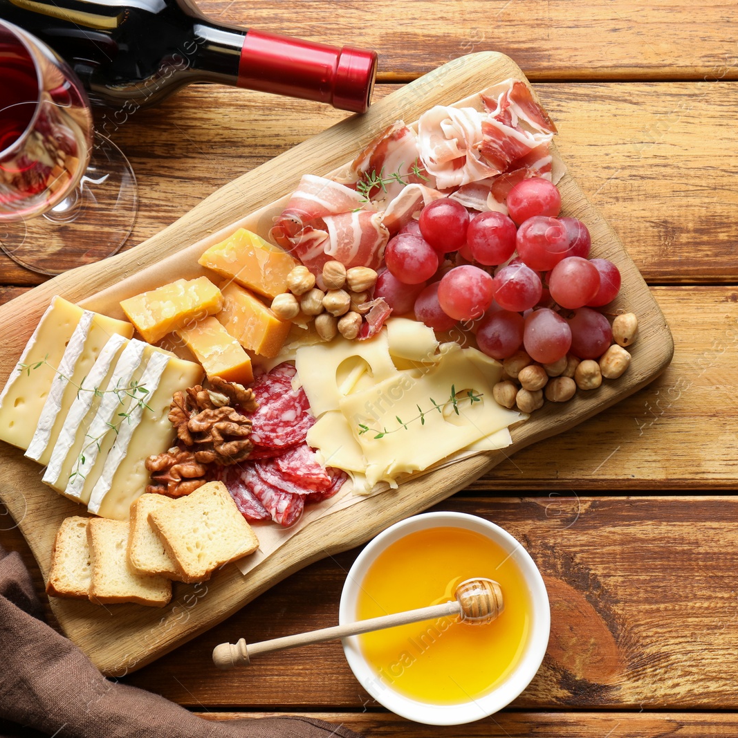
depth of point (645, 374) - 20.4 in
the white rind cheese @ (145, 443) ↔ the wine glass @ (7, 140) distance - 7.0 in
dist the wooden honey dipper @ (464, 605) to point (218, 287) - 9.1 in
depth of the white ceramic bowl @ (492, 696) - 19.2 in
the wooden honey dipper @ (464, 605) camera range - 18.8 in
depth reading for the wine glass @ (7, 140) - 18.4 in
